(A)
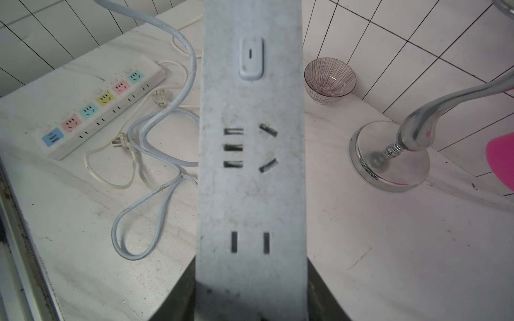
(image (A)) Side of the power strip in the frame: left.
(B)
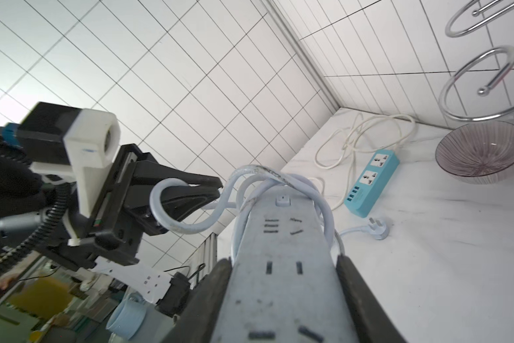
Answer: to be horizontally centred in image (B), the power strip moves left.
